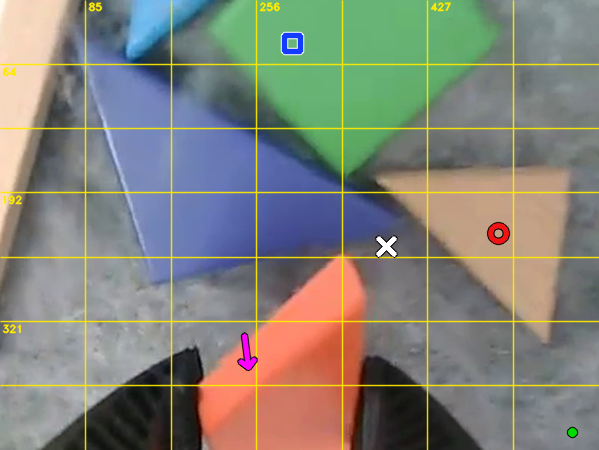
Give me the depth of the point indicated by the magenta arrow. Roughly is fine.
I'd estimate 4 inches.
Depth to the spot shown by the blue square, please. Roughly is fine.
4 inches, roughly.
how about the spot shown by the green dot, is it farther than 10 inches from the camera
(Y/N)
N
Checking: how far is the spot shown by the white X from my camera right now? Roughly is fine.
5 inches.
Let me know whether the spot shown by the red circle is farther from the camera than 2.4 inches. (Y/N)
Y
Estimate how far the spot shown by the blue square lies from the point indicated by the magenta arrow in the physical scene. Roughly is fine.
Straight line: 2 inches.
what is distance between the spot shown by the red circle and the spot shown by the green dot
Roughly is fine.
approx 2 inches
